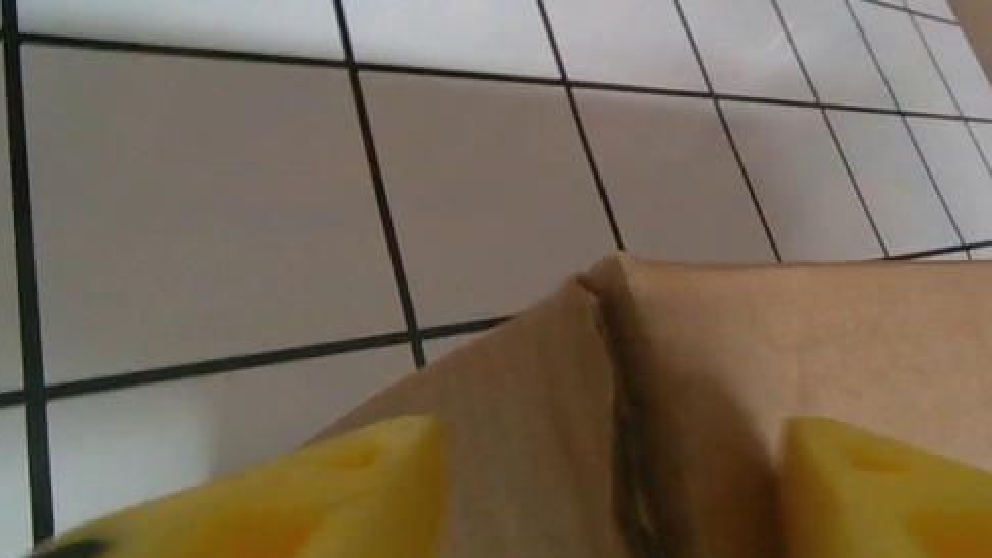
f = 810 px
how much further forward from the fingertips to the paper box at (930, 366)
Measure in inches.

1

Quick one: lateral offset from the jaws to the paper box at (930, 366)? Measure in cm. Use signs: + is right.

5

